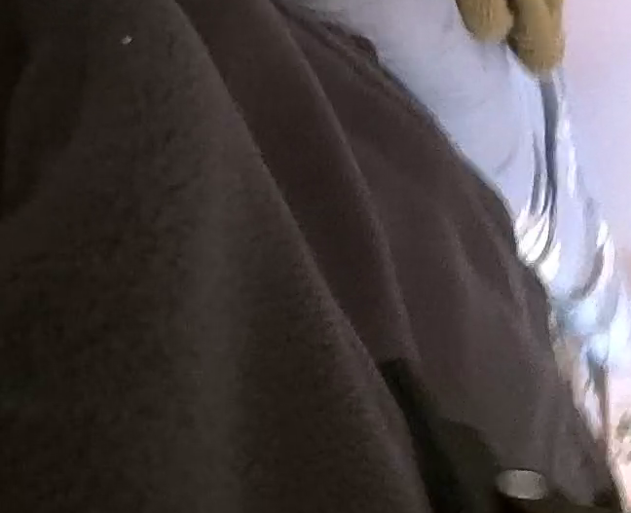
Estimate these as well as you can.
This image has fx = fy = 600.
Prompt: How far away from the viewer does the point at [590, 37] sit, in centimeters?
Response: Approximately 255.6cm.

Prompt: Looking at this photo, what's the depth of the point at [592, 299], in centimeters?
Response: Approximately 72.1cm.

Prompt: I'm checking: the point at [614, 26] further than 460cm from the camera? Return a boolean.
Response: False

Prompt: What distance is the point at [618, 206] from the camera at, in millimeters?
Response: Approximately 2271mm.

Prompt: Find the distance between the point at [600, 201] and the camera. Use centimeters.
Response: Approximately 232.5cm.

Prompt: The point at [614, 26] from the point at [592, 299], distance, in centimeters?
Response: Approximately 237.3cm.

